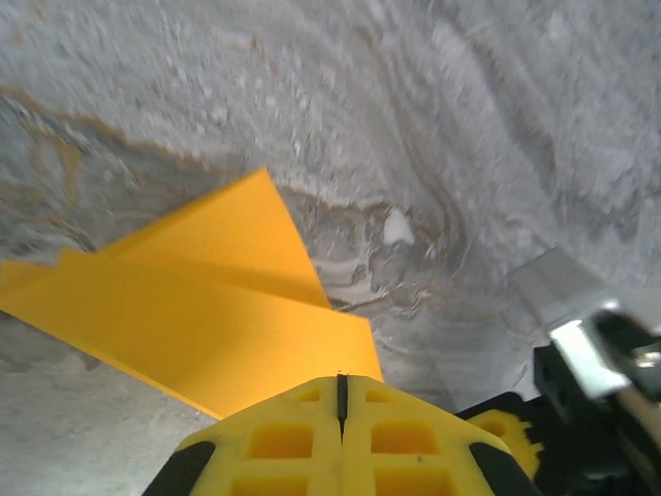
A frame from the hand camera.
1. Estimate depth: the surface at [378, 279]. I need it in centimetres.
Close to 18.3 cm.
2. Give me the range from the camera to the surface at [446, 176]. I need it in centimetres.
22.3 cm, roughly.
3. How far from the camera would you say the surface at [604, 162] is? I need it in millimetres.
Estimated at 408 mm.
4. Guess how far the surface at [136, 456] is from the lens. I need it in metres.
Looks like 0.115 m.
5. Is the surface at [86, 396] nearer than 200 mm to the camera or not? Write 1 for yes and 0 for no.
1
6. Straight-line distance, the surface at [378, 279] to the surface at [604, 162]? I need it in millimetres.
About 354 mm.
